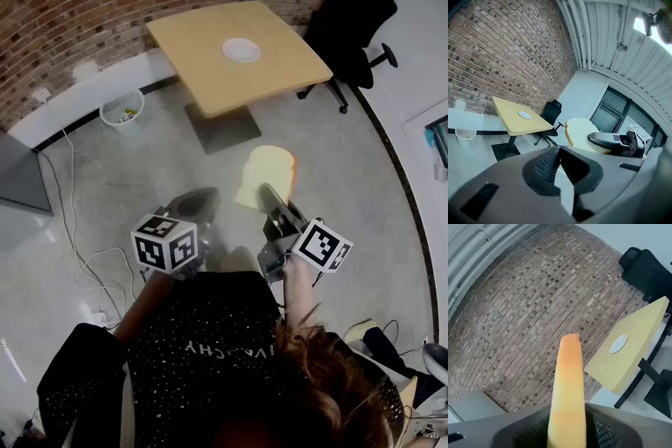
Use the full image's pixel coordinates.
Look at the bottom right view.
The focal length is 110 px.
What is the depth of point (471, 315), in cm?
121.3
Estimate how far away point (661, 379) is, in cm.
79.2
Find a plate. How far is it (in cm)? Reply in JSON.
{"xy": [620, 342], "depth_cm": 69.7}
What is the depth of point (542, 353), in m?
1.273
